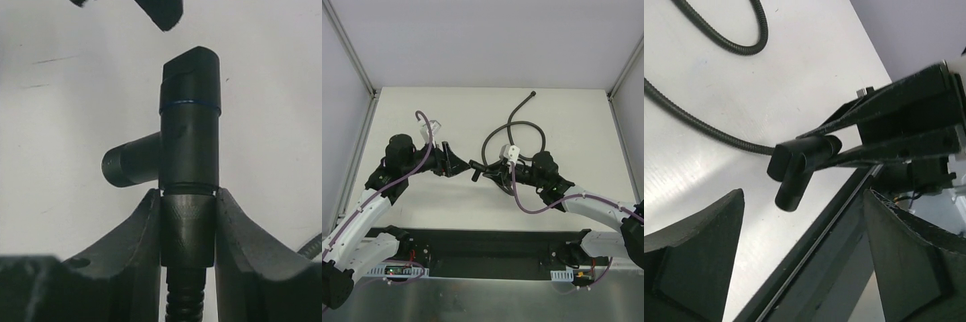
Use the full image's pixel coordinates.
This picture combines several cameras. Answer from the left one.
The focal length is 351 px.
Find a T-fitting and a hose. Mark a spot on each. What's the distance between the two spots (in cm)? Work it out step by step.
T-fitting: pixel (191, 125), depth ~ 13.5 cm
Hose: pixel (185, 314), depth ~ 12.6 cm
Gap in the image plane ~ 6.9 cm
Depth gap = 13.5 - 12.6 = 0.9 cm
Total distance = sqrt(gap in the image plane**2 + depth gap**2) = sqrt(6.9**2 + 0.9**2) = 7.0 cm
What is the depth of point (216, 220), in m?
0.129
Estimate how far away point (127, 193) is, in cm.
34.3
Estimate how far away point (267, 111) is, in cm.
41.6
